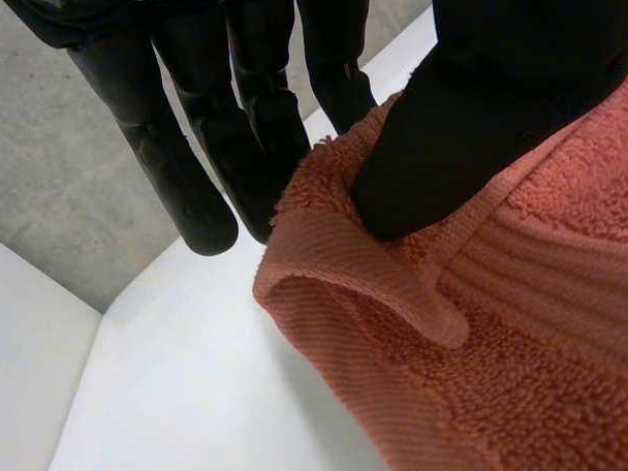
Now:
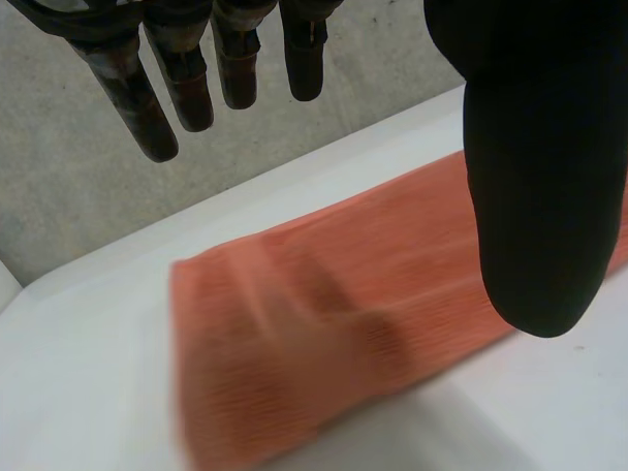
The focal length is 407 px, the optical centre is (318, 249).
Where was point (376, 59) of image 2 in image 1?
out of view
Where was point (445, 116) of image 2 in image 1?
out of view
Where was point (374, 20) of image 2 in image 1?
out of view
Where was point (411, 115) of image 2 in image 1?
out of view
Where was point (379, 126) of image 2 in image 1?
out of view
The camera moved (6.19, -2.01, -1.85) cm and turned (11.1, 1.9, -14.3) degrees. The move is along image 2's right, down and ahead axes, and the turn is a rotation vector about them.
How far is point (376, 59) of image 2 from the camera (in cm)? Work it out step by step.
Match in image 1: out of view, so can't triangulate
Depth by eye ≈ 66.9 cm
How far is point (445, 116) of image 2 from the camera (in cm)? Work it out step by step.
Match in image 1: out of view, so can't triangulate
Depth by eye ≈ 59.7 cm
